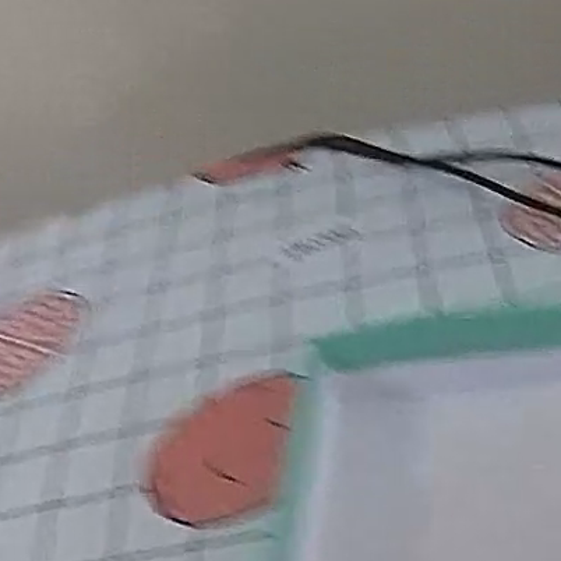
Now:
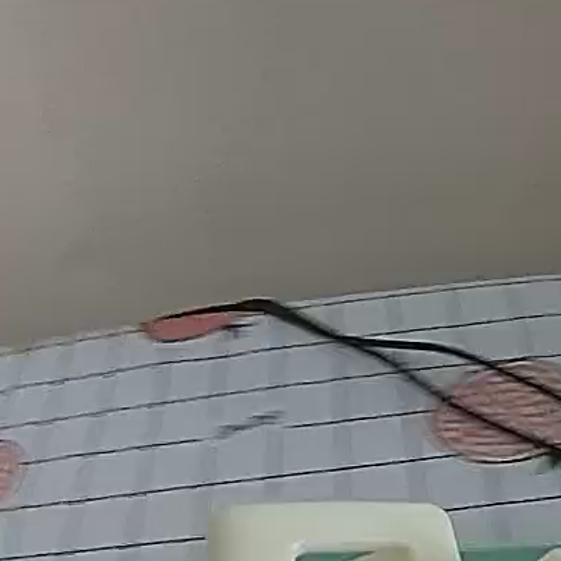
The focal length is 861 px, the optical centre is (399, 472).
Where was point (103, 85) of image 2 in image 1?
out of view
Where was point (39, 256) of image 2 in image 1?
[83, 130]
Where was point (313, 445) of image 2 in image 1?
[390, 252]
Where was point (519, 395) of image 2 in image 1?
out of view
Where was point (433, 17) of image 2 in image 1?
out of view
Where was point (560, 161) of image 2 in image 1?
out of view
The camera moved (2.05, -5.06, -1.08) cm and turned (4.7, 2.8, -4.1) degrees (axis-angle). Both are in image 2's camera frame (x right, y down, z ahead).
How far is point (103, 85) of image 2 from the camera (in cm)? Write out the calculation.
Match in image 1: out of view, so can't triangulate
Depth by eye ≈ 42.3 cm
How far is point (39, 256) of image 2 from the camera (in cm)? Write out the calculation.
Match in image 1: (83, 130)
Lens distortion: too large to triangulate
Depth by eye ≈ 49.4 cm
